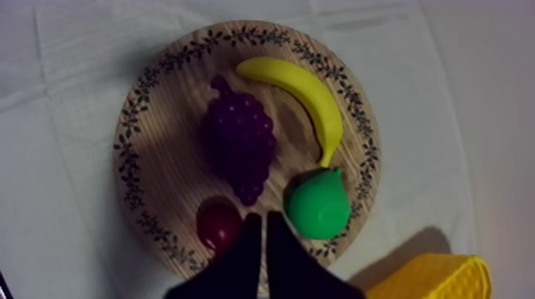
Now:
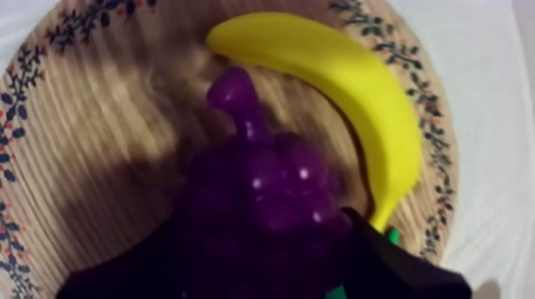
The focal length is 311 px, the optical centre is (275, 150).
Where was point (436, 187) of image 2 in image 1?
[363, 145]
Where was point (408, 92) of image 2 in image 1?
[338, 91]
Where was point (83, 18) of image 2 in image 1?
[177, 57]
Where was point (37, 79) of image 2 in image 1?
[154, 84]
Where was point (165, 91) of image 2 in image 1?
[217, 92]
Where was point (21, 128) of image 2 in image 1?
[145, 106]
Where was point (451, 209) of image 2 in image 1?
[377, 159]
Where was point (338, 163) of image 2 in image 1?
[301, 128]
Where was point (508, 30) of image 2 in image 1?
[425, 49]
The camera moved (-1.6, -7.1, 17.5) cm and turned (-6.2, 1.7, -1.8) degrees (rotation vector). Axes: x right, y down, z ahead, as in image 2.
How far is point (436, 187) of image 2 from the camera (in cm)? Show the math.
In image 1: (363, 145)
Lens distortion: too large to triangulate
Depth by eye: about 19.9 cm
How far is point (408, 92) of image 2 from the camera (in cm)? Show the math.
In image 1: (338, 91)
Lens distortion: too large to triangulate
Depth by eye: about 18.3 cm
